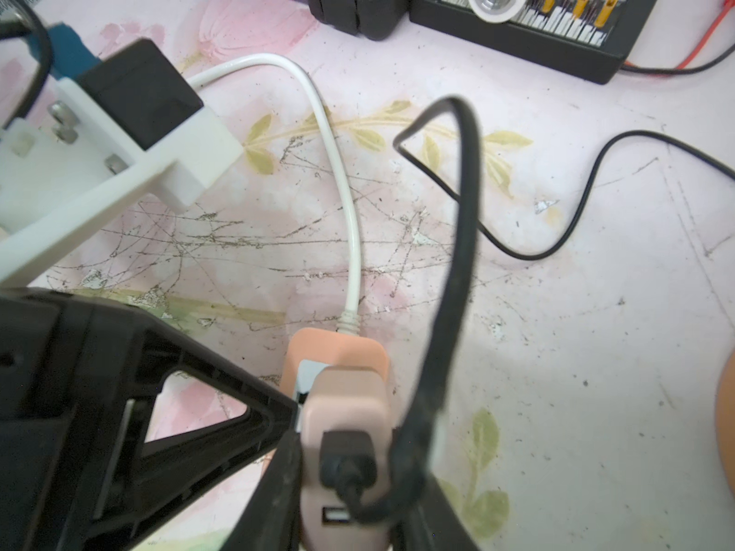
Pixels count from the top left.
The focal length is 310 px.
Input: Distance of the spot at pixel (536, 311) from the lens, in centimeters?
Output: Depth: 17.5 centimeters.
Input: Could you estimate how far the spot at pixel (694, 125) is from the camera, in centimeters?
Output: It's 19.6 centimeters away.
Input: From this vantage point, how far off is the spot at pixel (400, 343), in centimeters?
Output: Its depth is about 17.5 centimeters.
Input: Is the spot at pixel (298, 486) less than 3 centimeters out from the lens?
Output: no
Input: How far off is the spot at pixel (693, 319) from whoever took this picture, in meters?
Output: Its depth is about 0.168 meters.
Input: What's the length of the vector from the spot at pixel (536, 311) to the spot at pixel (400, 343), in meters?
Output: The distance is about 0.074 meters.
